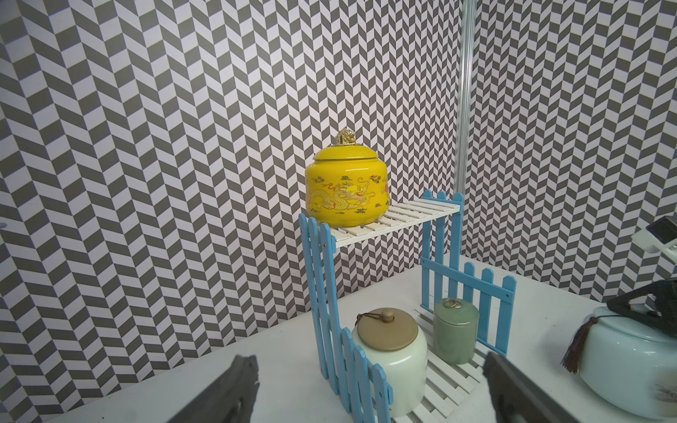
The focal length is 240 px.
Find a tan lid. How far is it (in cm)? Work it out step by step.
Pixel: (386, 326)
Edge pixels: (357, 331), (417, 327)
Span in pixels = √((417 − 357)² + (331 − 327)²) = 60 px
Physical span ≈ 9.7 cm
Depth = focal length × physical span / span in pixels = 240 × 9.7 / 60 = 38.8 cm
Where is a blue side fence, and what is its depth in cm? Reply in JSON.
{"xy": [351, 375], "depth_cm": 33.3}
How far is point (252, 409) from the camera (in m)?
0.090
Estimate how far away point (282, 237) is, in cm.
59.7
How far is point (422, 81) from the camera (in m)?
0.746
